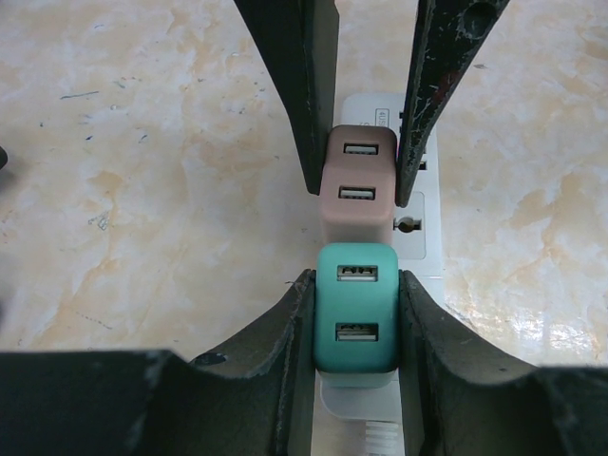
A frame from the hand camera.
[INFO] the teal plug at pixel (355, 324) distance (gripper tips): 3 centimetres.
